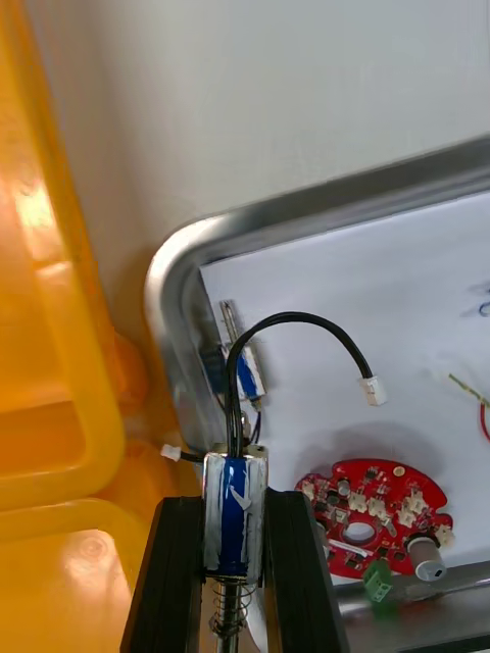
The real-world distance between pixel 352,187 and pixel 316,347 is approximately 84 mm.
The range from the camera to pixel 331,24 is 187 mm.
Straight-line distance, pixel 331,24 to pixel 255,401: 187 mm.
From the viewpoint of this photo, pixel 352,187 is 170 mm away.
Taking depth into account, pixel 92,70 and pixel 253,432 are 202 mm apart.
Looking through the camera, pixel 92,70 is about 193 mm away.
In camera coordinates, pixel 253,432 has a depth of 222 mm.
